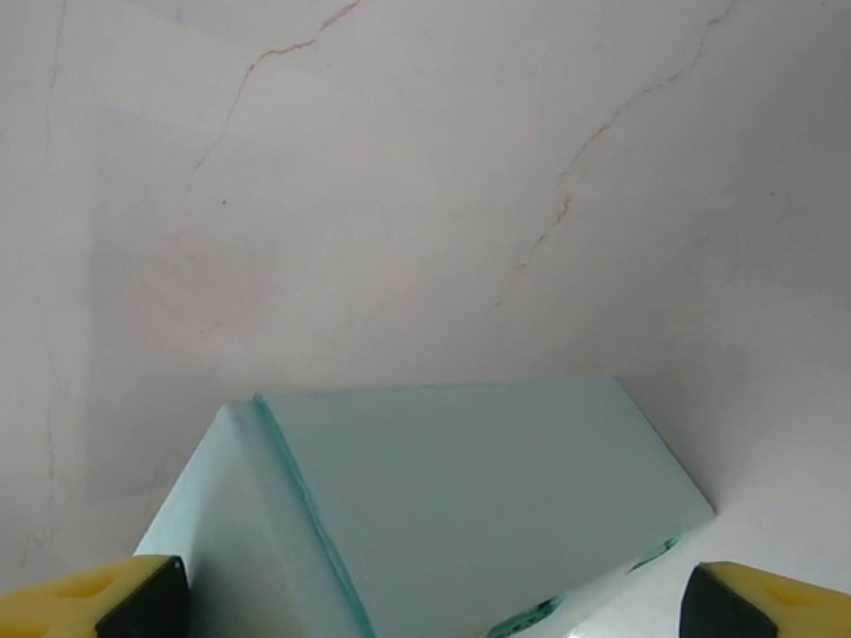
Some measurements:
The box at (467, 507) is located 1.2 centimetres from the end effector's fingertips.
